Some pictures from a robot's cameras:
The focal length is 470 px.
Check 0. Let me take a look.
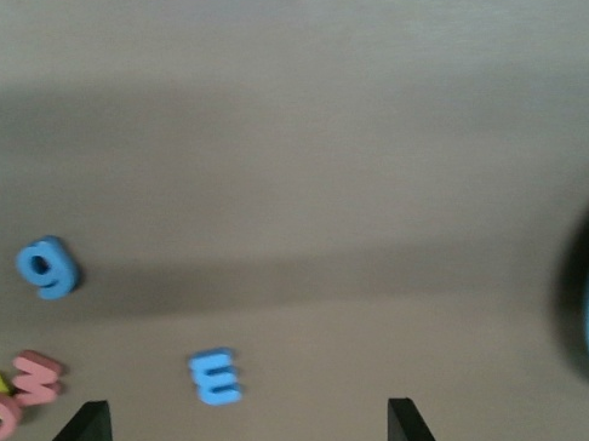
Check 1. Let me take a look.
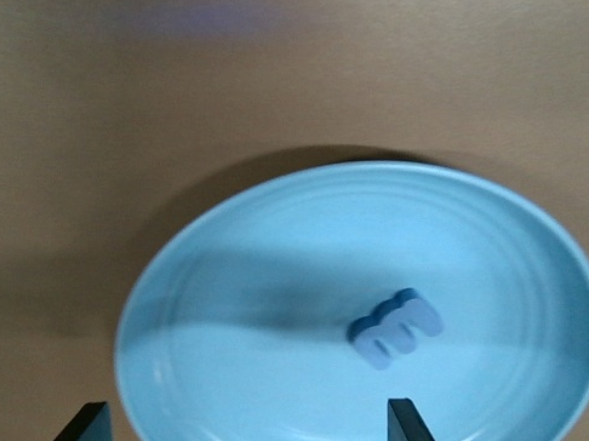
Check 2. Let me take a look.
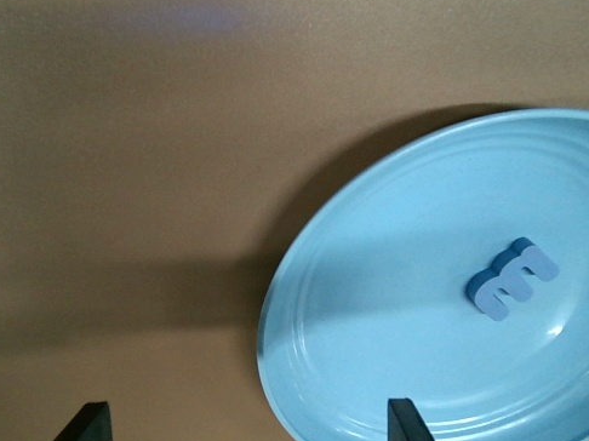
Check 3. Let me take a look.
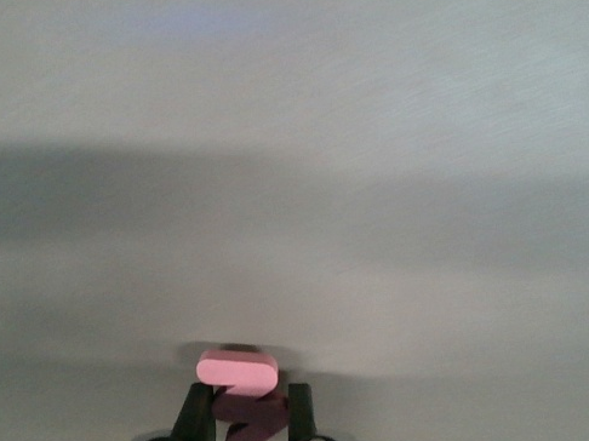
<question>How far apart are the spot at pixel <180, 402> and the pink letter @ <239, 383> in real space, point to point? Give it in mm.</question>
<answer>35</answer>
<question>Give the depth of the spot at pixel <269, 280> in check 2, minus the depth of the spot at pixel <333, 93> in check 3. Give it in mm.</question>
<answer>55</answer>
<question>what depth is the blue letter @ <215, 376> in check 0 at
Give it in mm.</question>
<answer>284</answer>
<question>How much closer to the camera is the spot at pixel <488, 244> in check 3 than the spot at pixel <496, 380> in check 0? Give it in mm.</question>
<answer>157</answer>
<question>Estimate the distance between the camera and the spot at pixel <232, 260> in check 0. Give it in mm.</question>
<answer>267</answer>
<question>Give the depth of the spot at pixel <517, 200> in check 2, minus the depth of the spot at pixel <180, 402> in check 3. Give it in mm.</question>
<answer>29</answer>
